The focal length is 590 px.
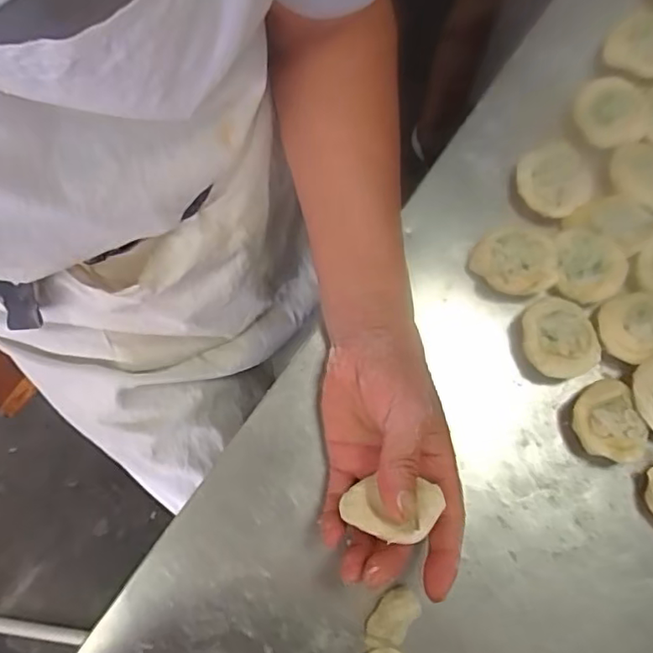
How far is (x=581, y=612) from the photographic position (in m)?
0.380

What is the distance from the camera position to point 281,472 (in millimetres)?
405

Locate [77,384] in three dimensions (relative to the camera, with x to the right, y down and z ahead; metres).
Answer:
(-0.214, 0.050, 0.506)

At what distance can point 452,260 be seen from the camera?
0.441m

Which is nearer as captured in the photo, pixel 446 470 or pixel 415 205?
pixel 446 470

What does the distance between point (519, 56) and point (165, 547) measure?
1.496 ft

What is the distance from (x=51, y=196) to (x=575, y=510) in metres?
0.381

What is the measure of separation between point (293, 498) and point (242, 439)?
5.4 centimetres

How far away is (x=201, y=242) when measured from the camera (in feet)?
1.377

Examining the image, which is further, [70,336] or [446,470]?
[70,336]

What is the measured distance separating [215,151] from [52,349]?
24.7cm

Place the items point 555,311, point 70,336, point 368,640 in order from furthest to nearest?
point 70,336 → point 555,311 → point 368,640

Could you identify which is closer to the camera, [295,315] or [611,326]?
[611,326]

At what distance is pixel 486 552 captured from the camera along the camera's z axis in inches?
15.47

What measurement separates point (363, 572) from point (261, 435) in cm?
12.3

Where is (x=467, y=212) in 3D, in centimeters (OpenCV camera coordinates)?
(10.7, -8.6, 44.3)

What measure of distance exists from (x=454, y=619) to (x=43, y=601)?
1.050 metres

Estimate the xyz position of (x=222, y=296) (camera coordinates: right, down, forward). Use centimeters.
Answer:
(-8.4, -2.4, 47.5)

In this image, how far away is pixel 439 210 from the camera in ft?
1.470

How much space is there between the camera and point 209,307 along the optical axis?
1.564 ft

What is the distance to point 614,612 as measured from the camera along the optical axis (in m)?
0.379

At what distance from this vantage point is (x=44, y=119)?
276 mm

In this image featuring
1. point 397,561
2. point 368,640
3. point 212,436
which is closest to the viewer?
point 397,561
